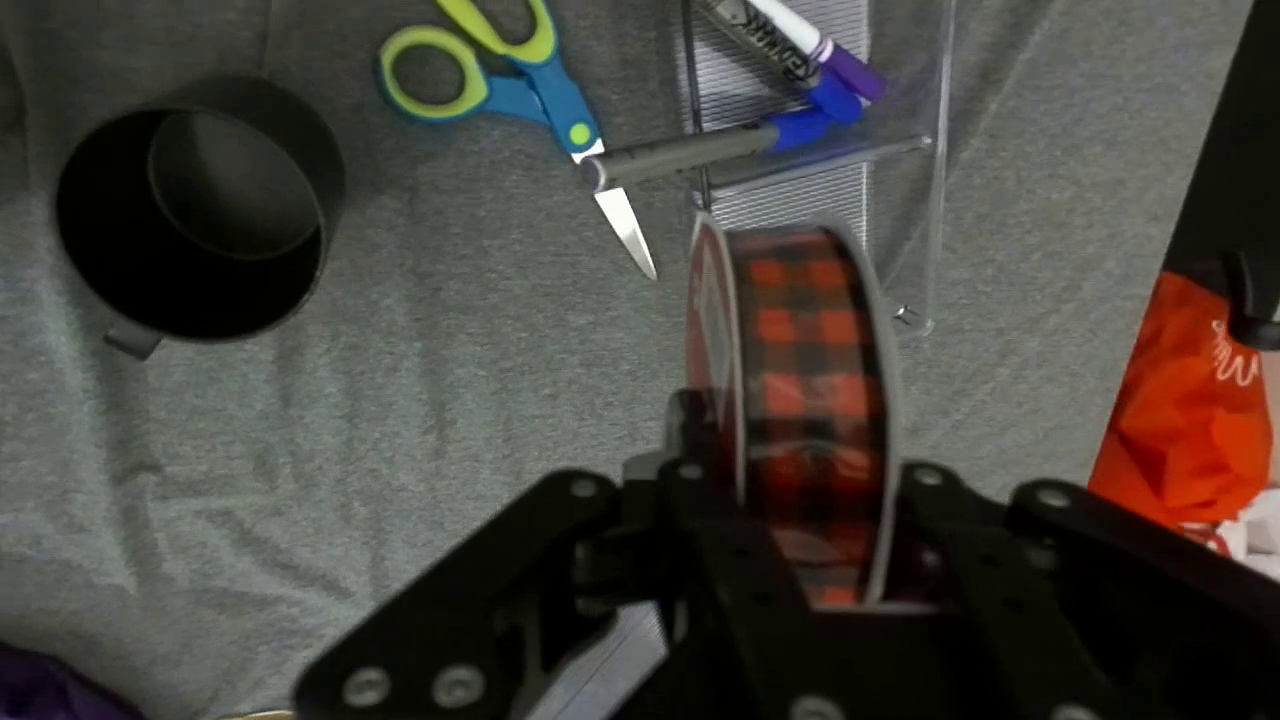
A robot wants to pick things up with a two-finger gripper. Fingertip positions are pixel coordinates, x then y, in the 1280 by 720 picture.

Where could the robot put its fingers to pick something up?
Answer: [[146, 94], [337, 231]]

